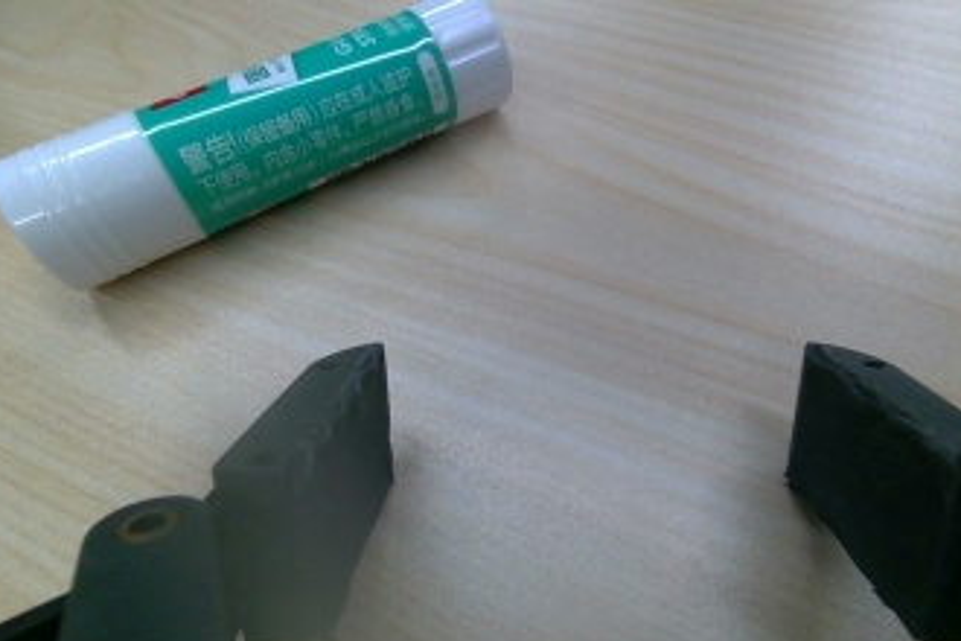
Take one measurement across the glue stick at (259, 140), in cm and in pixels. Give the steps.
Actual span ≈ 9.7 cm
Edges: (18, 234), (504, 47)
Span in pixels = √((504 − 18)² + (234 − 47)²) = 521 px
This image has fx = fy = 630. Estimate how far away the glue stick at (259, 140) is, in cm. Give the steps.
Depth = focal length × actual span ÷ span in pixels = 630 × 9.7 ÷ 521 = 11.7 cm
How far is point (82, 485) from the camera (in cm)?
10.7
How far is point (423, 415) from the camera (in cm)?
11.4
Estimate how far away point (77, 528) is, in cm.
10.3
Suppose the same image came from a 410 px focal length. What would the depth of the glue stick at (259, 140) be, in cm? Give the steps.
Depth = focal length × actual span ÷ span in pixels = 410 × 9.7 ÷ 521 = 7.6 cm
